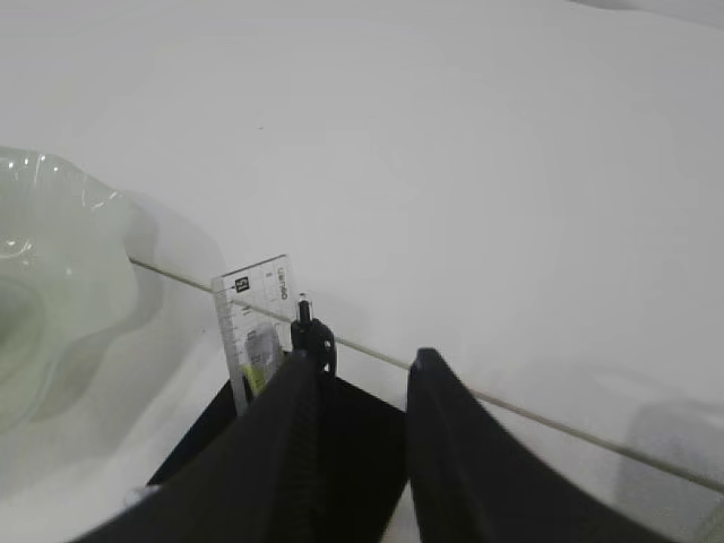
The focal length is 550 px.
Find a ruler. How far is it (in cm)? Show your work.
Position in the image: (255, 296)
Edges: (223, 342), (289, 328)
Span in the image = √((289 − 223)² + (342 − 328)²) = 67 px
Physical span ≈ 2.5 cm
Distance = focal length × physical span / span in the image = 550 × 2.5 / 67 = 20.5 cm
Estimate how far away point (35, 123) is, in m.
0.46
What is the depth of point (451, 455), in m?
0.08
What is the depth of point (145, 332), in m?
0.34
